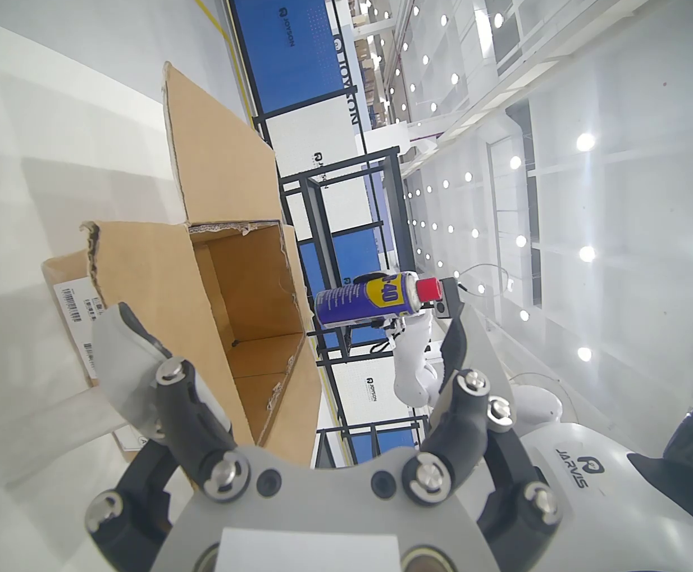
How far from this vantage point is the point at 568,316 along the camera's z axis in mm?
4343

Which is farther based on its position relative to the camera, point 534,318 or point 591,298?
point 534,318

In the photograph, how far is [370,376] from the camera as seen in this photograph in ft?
10.452

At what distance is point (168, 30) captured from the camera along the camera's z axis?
5.206 feet

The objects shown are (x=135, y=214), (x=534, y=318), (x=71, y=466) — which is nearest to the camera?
(x=71, y=466)

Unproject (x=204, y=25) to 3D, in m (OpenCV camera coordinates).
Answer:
(-1.197, -2.225, 2.108)

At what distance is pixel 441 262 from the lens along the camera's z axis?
6.847 m

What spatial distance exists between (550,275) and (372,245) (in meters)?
3.288

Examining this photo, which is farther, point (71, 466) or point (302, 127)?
point (302, 127)

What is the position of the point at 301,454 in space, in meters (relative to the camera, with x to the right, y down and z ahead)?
(-0.060, 0.226, 0.347)

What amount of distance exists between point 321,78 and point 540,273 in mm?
4450

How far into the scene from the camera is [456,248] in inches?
249.65

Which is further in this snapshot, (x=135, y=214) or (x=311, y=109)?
(x=311, y=109)

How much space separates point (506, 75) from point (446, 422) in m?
5.433

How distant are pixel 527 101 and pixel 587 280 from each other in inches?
113.53

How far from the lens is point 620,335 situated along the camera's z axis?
372.4 centimetres

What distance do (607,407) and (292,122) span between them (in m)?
5.883

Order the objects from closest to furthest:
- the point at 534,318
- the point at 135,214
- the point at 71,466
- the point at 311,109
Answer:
the point at 71,466 → the point at 135,214 → the point at 311,109 → the point at 534,318

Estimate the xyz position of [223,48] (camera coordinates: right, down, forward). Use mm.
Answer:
(-1172, -2290, 2439)

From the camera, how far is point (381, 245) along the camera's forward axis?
323.8 cm

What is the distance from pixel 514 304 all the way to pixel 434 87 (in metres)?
4.431

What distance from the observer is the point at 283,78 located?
278.3 centimetres

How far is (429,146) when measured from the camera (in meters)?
5.391
